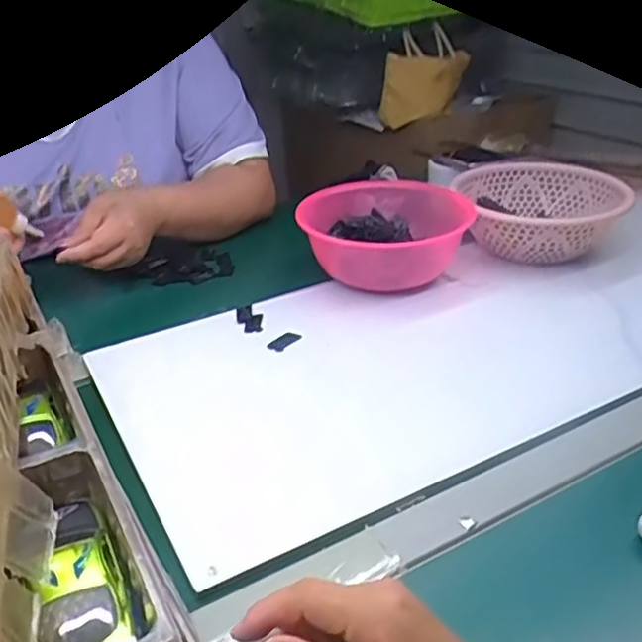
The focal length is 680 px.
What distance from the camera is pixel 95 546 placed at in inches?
13.06

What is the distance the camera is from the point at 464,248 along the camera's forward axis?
0.83 m

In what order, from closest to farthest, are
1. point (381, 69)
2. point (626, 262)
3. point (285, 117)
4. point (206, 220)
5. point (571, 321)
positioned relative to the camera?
point (571, 321) < point (206, 220) < point (626, 262) < point (381, 69) < point (285, 117)

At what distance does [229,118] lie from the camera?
93.9cm

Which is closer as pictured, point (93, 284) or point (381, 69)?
point (93, 284)

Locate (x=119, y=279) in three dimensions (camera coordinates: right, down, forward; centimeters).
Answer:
(-24.1, -4.9, 81.2)

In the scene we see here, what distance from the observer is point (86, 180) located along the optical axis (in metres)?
0.87

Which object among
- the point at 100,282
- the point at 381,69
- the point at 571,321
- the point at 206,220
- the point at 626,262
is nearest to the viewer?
the point at 571,321

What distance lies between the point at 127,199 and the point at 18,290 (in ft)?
0.92

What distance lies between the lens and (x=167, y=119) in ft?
2.96

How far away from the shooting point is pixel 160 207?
2.576ft

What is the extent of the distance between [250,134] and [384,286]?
35.2 centimetres

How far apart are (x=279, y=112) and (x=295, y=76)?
224 mm

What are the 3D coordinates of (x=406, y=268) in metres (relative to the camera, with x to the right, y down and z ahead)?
(0.093, -0.056, 0.735)

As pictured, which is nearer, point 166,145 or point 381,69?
point 166,145

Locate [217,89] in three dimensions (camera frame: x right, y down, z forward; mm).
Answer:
(-140, -314, 920)

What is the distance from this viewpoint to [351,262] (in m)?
0.71

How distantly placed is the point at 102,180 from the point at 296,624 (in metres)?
0.71

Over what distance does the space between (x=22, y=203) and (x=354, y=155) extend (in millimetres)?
838

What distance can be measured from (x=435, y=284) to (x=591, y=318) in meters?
0.17

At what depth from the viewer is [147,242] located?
30.84 inches

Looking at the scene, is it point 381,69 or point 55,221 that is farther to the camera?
point 381,69

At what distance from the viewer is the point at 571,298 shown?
2.334 ft
